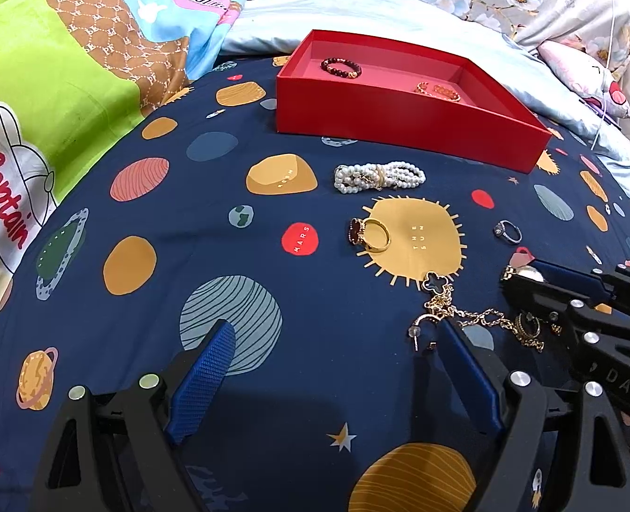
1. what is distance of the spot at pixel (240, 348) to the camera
116mm
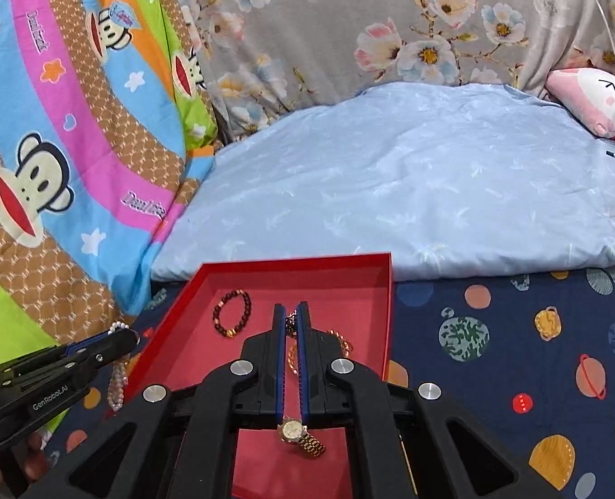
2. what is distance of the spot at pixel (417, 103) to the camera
739mm
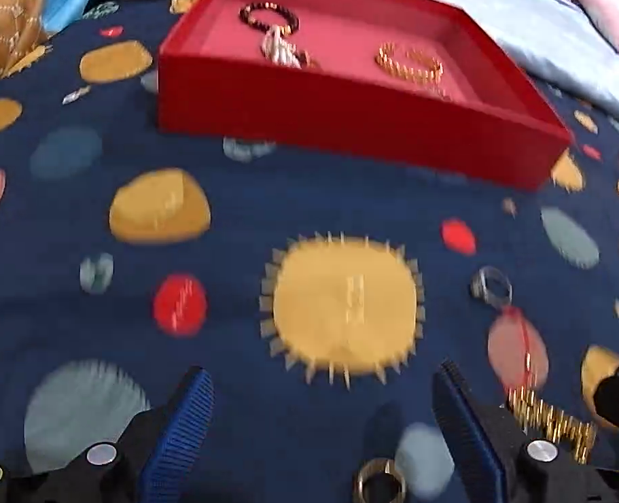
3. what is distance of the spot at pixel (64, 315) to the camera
136mm
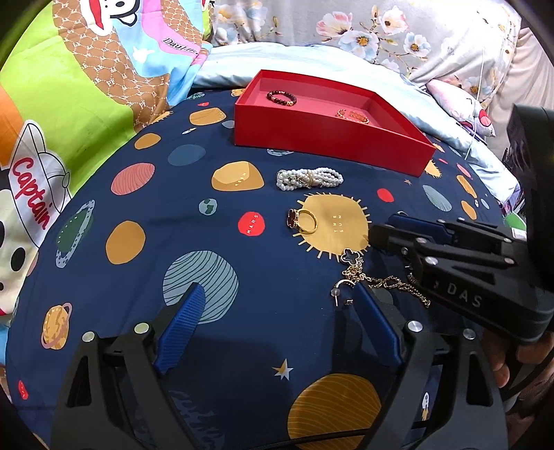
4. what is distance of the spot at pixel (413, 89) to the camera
802mm
